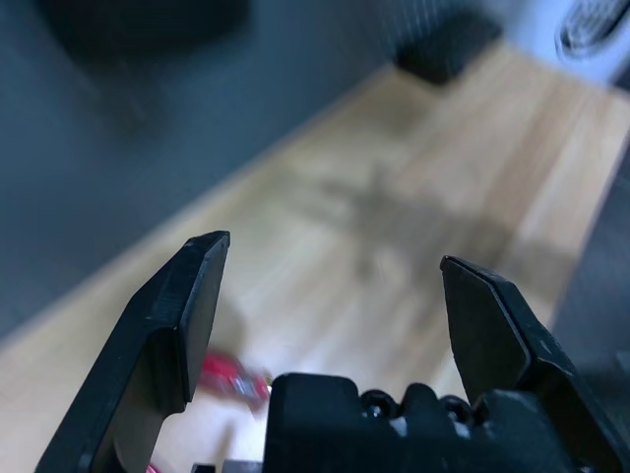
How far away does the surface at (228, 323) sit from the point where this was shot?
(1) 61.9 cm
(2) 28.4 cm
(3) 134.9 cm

2

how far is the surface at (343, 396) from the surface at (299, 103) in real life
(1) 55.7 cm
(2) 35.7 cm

2

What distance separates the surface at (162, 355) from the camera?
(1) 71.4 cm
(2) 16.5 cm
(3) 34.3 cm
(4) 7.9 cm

4

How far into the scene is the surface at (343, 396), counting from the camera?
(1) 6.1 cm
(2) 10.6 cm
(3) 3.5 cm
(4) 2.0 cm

1

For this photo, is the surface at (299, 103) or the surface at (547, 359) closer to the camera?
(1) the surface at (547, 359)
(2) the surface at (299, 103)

1

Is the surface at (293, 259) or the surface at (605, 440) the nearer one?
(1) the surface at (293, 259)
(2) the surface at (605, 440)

2

